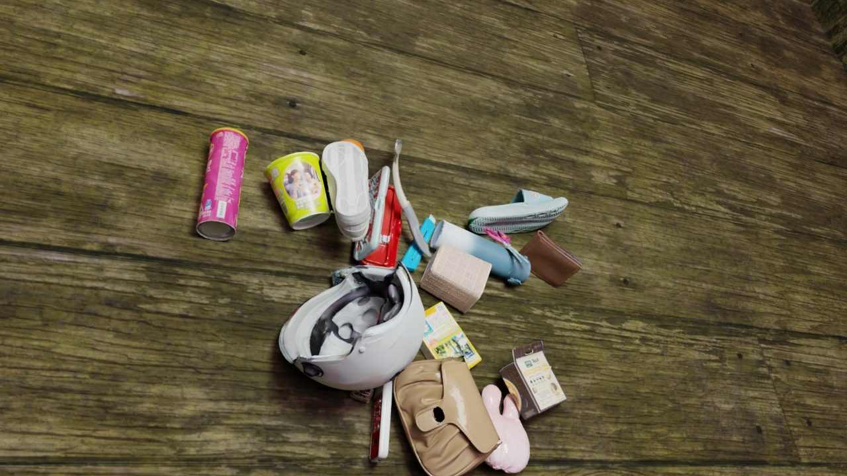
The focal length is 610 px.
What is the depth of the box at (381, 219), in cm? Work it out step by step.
Edges: (387, 167), (374, 265)
True size across the view ≈ 20.0 cm
Size in pixels = √((387 − 374)² + (265 − 167)²) = 99 px
Distance from the camera = focal length × true size ÷ size in pixels = 610 × 20.0 ÷ 99 = 123.2 cm
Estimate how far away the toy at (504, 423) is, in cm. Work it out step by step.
Edges: (495, 385), (499, 470)
True size across the view ≈ 15.8 cm
Size in pixels = √((499 − 495)² + (470 − 385)²) = 85 px
Distance from the camera = focal length × true size ÷ size in pixels = 610 × 15.8 ÷ 85 = 113.4 cm
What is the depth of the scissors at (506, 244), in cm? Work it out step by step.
Edges: (484, 227), (529, 263)
True size across the view ≈ 12.2 cm
Size in pixels = √((529 − 484)² + (263 − 227)²) = 58 px
Distance from the camera = focal length × true size ÷ size in pixels = 610 × 12.2 ÷ 58 = 128.3 cm
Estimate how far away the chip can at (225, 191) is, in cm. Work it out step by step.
Edges: (231, 128), (213, 240)
True size across the view ≈ 21.3 cm
Size in pixels = √((231 − 213)² + (240 − 128)²) = 113 px
Distance from the camera = focal length × true size ÷ size in pixels = 610 × 21.3 ÷ 113 = 115.0 cm
